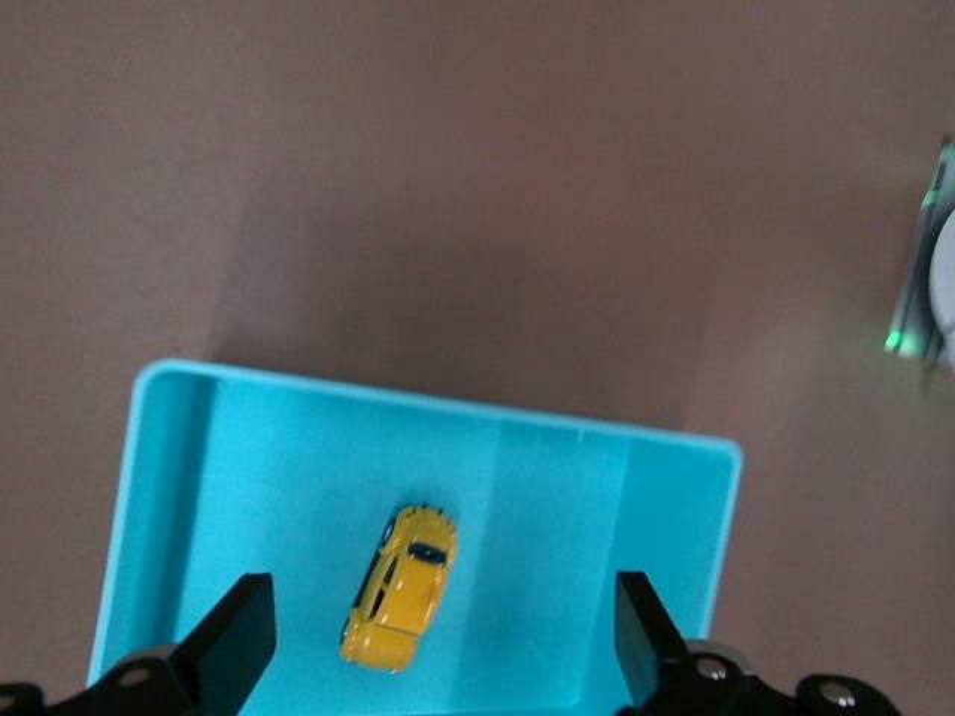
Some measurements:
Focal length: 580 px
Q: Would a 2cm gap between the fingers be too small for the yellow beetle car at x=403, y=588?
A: yep
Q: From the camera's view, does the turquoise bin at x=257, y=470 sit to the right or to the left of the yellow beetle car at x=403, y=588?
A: left
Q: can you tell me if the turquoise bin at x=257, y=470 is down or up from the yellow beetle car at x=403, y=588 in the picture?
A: up
